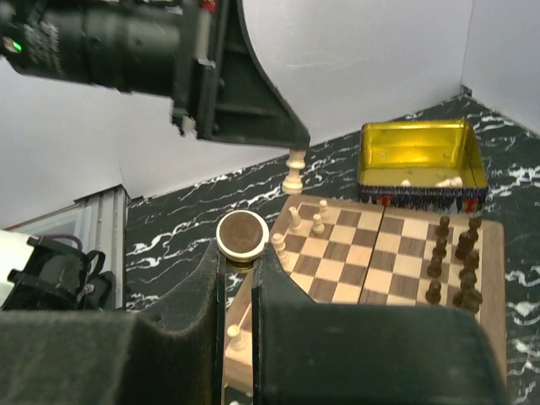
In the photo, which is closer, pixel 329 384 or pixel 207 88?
pixel 329 384

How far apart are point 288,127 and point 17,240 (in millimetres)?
322

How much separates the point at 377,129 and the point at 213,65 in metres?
0.455

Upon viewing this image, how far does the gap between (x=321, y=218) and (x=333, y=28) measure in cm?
36.5

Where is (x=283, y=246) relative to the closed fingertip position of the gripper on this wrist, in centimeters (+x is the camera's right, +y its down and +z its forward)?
(2.9, 4.0, 33.8)

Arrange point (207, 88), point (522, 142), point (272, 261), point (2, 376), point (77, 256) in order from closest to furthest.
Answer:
point (2, 376) < point (272, 261) < point (207, 88) < point (77, 256) < point (522, 142)

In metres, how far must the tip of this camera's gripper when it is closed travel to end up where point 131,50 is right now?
0.155

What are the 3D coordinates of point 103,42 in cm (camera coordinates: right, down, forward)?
(-10.1, -9.7, 22.0)

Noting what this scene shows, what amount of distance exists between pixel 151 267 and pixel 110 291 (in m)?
0.066

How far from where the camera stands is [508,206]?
0.514m

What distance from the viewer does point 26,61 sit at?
0.732ft

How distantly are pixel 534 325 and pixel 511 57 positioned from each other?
0.487 meters

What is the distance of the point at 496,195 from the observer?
53.1 cm

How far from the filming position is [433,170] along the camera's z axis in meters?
0.592

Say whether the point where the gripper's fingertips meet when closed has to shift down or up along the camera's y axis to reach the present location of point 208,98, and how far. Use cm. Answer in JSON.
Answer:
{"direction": "up", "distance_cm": 8.7}

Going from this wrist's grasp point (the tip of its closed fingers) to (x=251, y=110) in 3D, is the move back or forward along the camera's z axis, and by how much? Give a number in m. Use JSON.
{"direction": "forward", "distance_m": 0.110}

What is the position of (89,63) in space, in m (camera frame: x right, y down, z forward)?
(-0.113, -0.087, 0.226)

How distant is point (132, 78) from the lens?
23.3 centimetres

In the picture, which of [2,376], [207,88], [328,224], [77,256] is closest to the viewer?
[2,376]

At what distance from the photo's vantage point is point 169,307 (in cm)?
7.8

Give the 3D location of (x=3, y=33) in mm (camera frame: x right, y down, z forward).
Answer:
(-159, -101, 214)

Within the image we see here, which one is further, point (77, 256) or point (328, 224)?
point (328, 224)

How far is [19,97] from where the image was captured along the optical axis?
0.569 meters

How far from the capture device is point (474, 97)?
0.764m

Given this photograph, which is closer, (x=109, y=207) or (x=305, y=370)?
(x=305, y=370)

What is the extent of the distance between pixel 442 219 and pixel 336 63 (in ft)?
1.239

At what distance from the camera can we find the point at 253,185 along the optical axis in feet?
2.134
